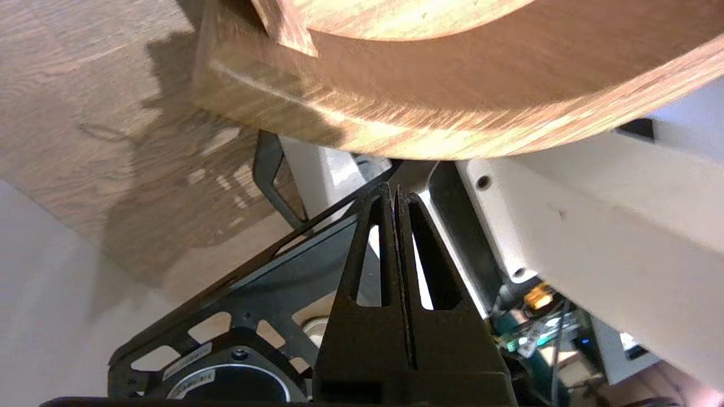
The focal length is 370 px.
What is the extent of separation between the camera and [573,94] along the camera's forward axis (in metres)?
0.143

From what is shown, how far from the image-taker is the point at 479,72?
0.550ft

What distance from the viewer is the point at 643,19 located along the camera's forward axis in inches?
6.54

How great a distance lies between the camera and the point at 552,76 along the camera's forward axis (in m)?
0.156

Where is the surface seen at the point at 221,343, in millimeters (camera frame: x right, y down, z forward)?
(-103, 101, 273)

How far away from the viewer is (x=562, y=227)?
21.8 cm

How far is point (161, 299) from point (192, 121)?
498 mm

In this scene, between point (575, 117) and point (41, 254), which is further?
point (41, 254)

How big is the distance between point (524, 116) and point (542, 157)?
0.086 metres

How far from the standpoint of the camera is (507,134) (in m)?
0.137

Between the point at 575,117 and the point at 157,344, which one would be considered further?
the point at 157,344

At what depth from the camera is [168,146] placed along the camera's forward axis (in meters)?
0.753

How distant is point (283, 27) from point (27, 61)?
2.468 ft

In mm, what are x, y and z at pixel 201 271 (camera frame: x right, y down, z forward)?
(-408, 163, 939)

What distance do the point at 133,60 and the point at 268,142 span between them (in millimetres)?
348

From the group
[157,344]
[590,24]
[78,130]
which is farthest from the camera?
[78,130]

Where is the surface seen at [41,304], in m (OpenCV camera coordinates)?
(-0.586, 0.179, 0.674)

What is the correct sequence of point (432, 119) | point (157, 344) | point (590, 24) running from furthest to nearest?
point (157, 344) > point (590, 24) > point (432, 119)

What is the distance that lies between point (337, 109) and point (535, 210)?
0.177 meters

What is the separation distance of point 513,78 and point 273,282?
20.5 centimetres

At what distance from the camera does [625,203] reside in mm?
159

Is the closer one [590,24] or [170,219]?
[590,24]

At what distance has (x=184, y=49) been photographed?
0.666 m
